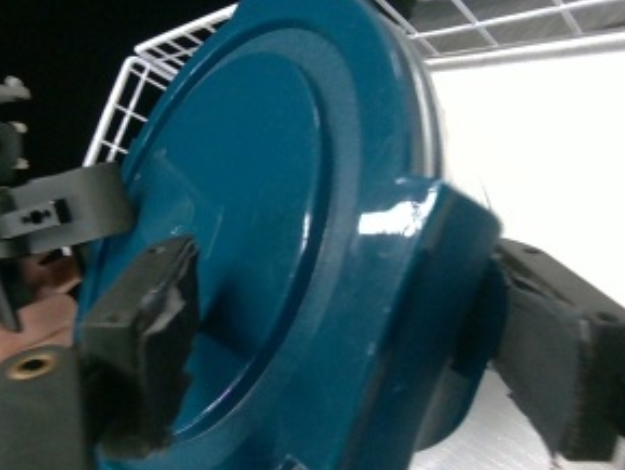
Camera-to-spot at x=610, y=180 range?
approximately 0.212 meters
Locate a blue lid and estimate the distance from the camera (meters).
x=273, y=224, 0.105 meters
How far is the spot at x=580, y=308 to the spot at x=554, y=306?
approximately 0.004 meters
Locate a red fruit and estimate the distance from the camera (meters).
no red fruit in this image
